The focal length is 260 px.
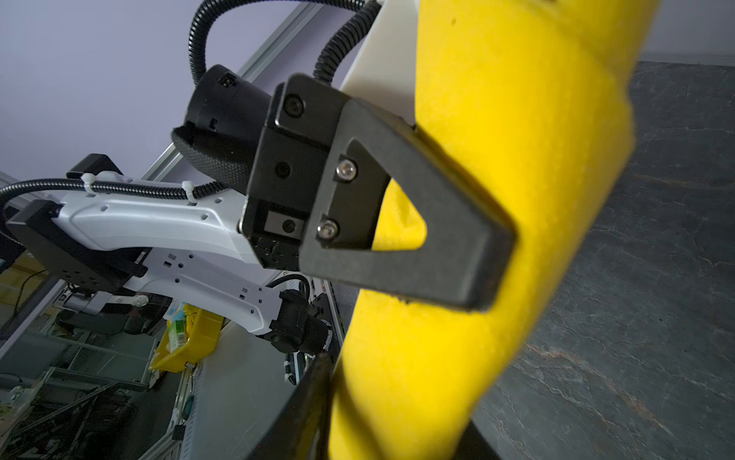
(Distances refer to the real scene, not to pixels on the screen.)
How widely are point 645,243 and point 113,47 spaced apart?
866 mm

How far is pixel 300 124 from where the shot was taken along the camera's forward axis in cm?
9.4

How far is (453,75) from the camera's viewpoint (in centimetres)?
5.9

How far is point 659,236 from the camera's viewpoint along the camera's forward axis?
0.308 metres

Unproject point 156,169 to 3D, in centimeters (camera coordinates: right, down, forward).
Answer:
(-46.5, -10.5, 55.9)

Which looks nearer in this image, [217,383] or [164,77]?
[164,77]

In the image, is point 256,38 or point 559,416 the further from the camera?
point 256,38

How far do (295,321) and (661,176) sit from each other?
56.0cm

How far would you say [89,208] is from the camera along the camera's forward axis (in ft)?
0.736

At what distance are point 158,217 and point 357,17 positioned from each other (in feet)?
0.722

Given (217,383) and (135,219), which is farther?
(217,383)

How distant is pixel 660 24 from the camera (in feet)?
1.373

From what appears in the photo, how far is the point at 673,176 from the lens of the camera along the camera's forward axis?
0.331m

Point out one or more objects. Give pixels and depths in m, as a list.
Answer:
- roll (497, 191): 0.048 m

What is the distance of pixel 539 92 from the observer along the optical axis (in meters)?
0.045

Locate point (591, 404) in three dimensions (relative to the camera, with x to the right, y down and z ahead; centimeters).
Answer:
(22.9, 17.9, 26.9)

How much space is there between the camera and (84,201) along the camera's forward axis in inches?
8.95

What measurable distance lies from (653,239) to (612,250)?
4.1 centimetres
